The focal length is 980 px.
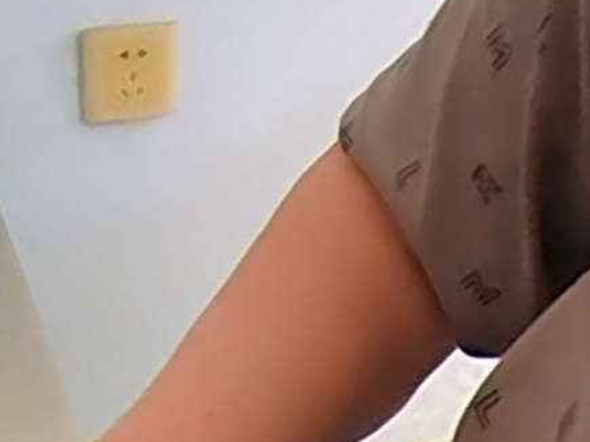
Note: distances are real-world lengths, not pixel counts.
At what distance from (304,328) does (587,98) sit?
12.0 cm

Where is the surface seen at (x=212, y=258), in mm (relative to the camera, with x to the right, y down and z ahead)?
(-80, 36, 943)

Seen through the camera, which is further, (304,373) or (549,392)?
(304,373)

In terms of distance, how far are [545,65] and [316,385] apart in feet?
0.403

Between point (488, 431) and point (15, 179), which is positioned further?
point (15, 179)

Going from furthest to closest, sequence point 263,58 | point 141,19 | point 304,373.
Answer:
point 263,58 → point 141,19 → point 304,373

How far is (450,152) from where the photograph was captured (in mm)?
327

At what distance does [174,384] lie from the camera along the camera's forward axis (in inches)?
12.11

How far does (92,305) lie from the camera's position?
879 mm

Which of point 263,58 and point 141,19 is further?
point 263,58

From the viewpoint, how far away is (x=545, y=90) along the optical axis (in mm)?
270

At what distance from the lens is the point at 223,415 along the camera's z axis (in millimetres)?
294

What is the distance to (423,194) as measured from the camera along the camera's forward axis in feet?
1.122

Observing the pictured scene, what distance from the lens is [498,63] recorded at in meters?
0.300

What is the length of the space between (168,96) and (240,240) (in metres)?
0.170

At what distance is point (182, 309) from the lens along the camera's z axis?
0.930 metres

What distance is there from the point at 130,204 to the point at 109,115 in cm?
8.2

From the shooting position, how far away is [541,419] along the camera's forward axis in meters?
0.265

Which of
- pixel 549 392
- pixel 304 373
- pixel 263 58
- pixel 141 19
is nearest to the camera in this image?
pixel 549 392

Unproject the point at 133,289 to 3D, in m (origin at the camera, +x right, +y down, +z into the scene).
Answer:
(-0.150, 0.064, 0.899)

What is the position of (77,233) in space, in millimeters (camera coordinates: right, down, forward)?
(-192, 12, 852)

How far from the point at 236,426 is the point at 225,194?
0.637 m

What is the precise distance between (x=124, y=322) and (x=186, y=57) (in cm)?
25.2
